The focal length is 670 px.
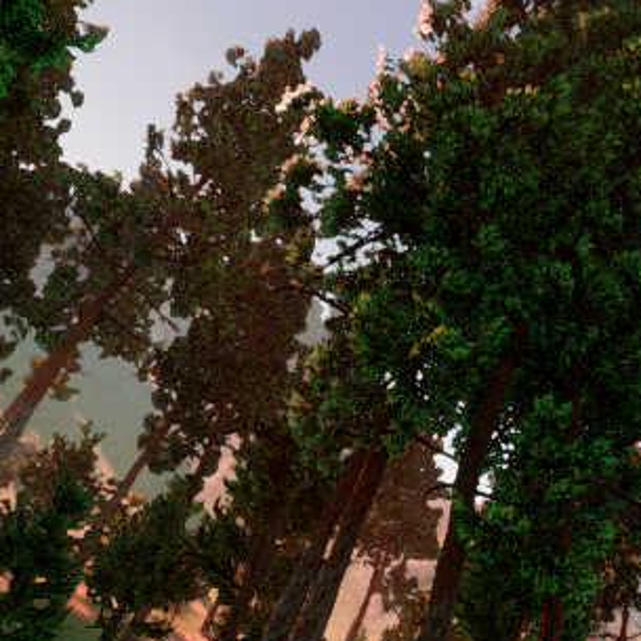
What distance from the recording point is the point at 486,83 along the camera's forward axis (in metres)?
23.9

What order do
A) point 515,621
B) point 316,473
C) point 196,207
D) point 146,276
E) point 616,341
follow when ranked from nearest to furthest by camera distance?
point 616,341, point 515,621, point 316,473, point 196,207, point 146,276

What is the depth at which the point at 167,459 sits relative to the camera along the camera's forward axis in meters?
39.1

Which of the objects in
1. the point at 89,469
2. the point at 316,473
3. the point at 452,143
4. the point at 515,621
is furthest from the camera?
the point at 89,469

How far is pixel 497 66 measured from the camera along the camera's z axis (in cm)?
2396

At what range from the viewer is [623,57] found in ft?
60.8

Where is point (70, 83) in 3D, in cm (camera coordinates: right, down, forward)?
(-2063, -1957, 5665)

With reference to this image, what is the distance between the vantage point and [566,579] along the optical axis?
13463mm

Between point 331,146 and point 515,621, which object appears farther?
point 515,621

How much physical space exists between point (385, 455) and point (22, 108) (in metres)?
24.3

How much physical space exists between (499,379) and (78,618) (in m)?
41.9

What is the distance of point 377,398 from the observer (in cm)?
1870

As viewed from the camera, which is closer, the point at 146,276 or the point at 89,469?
the point at 89,469

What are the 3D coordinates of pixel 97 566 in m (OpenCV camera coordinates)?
(-10.38, 11.55, 31.49)

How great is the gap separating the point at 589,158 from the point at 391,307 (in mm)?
6439

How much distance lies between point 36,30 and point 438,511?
57144 millimetres

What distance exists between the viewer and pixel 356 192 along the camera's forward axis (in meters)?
21.5

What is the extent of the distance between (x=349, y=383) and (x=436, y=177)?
6.18 m

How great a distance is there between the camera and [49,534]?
87.1ft

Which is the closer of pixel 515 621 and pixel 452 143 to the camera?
pixel 452 143

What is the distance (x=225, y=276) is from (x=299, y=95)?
85.8 ft

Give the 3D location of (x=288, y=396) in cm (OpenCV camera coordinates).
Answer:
(-178, 444, 3891)

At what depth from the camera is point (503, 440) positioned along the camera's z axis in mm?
19566
